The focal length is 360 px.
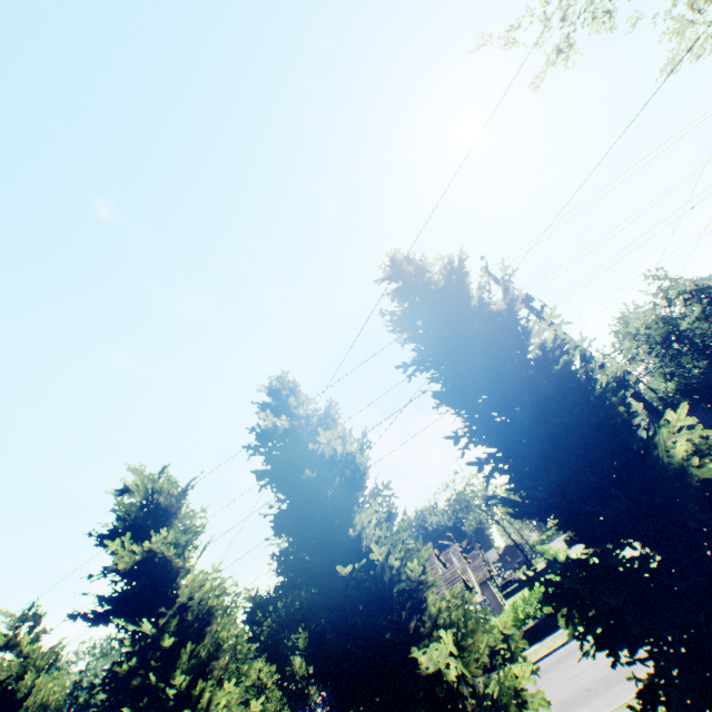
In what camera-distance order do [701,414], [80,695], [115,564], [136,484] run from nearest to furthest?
1. [115,564]
2. [136,484]
3. [701,414]
4. [80,695]

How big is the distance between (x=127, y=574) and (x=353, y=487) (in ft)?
20.9

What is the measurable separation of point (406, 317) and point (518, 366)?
11.3 feet

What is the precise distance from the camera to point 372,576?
8.05 meters

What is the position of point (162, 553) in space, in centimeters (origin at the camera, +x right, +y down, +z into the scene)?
(-527, 539, 971)

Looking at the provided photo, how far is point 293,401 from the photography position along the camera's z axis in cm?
1079

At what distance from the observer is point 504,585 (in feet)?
165

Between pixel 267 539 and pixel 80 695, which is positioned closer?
pixel 267 539

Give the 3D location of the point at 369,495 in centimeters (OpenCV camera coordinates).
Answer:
(37, 373, 951)

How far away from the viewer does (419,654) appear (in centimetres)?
608

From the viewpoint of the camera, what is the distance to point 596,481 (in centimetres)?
646

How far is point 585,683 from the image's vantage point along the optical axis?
11594mm

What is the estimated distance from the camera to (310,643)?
767cm

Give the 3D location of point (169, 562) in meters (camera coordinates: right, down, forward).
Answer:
(-5.16, 5.72, 9.86)

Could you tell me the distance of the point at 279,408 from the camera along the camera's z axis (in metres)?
10.8

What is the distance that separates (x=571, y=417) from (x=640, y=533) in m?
2.53

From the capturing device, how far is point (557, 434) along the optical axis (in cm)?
679

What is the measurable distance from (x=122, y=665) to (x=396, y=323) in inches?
416

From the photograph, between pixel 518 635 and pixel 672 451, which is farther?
pixel 518 635

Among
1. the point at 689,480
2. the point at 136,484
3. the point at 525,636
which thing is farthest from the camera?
the point at 525,636

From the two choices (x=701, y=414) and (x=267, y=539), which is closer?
(x=267, y=539)

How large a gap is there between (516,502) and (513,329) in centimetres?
397

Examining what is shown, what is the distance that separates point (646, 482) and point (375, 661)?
574 cm
